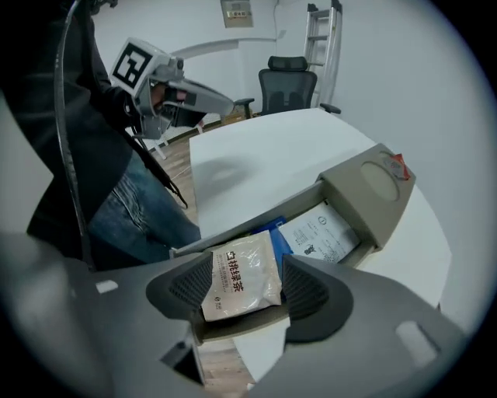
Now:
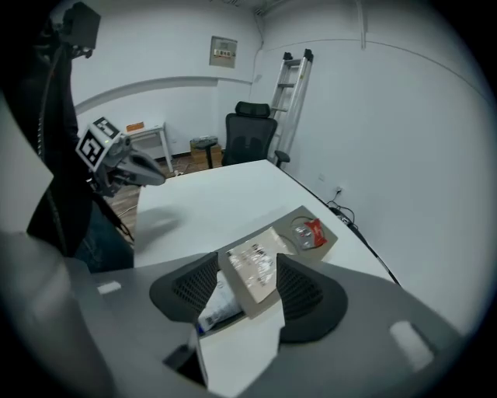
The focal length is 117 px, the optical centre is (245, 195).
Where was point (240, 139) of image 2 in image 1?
[277, 96]
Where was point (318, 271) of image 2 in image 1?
on the gripper
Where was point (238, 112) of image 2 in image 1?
[271, 67]
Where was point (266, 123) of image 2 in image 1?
[305, 77]
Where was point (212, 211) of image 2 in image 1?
[282, 149]
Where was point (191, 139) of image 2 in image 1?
hidden
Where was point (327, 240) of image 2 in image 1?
[410, 176]
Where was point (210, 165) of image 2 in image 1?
hidden
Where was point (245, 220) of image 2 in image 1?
[321, 158]
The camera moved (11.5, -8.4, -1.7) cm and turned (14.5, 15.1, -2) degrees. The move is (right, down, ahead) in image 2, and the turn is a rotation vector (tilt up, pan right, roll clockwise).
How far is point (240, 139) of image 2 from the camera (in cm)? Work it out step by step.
In image 1: (277, 96)
Lens distortion: too large to triangulate
Depth by eye ≈ 113.0 cm
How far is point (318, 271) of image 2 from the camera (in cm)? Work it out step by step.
In image 1: it moves with the camera, so can't triangulate
Depth by eye ≈ 6.2 cm
